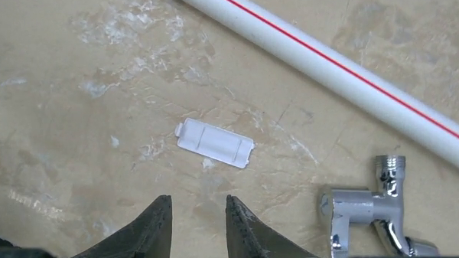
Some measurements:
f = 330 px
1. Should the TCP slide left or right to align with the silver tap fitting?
Right
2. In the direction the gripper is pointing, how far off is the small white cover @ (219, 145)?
95 millimeters
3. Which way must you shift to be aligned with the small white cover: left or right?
Right
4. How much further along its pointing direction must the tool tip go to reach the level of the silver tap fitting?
40 millimeters
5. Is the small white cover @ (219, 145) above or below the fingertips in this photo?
Above
